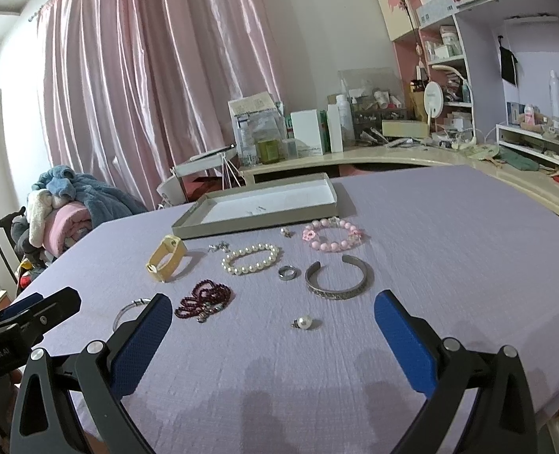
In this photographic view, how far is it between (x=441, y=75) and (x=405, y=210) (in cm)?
97.3

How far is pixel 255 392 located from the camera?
0.152 m

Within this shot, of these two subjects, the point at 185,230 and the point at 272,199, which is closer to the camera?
the point at 185,230

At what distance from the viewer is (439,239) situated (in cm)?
27.3

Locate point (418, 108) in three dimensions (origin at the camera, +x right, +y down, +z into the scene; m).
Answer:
(0.692, -0.580, 0.954)

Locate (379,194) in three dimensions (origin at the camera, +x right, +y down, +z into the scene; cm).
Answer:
(19.4, -6.3, 44.3)

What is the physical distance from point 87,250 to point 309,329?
1.973ft

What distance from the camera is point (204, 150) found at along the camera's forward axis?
1214 millimetres

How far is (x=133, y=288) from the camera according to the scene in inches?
12.05

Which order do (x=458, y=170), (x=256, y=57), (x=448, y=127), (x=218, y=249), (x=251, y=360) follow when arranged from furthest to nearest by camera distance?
1. (x=256, y=57)
2. (x=448, y=127)
3. (x=458, y=170)
4. (x=218, y=249)
5. (x=251, y=360)

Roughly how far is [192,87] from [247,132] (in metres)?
0.481

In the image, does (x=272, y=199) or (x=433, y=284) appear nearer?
(x=433, y=284)

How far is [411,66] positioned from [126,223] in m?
1.556

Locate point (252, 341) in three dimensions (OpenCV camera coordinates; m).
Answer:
(-0.024, 0.103, 0.201)

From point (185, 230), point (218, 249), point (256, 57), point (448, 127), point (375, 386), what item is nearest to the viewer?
point (375, 386)

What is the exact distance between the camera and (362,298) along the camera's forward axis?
22.2 cm

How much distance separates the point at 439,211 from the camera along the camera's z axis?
33.2 cm

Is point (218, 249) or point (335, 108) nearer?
point (218, 249)

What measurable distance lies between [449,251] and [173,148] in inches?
50.20

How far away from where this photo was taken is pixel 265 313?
23.1 centimetres

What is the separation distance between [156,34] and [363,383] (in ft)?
5.207

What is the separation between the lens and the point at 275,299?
24.6 cm

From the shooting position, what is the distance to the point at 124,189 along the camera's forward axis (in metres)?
1.284
